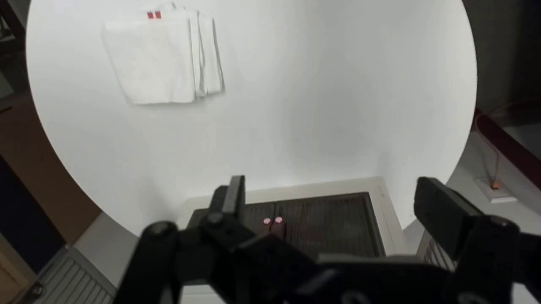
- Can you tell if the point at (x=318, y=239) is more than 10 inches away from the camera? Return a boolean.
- true
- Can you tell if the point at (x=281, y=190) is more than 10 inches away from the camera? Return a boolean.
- true
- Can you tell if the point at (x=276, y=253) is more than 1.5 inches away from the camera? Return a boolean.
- true
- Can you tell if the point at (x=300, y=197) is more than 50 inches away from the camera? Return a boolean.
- false
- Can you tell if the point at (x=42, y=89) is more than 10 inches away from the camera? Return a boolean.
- true
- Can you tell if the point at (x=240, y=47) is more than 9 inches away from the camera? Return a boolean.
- true
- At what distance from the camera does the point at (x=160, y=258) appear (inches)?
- 3.7 inches
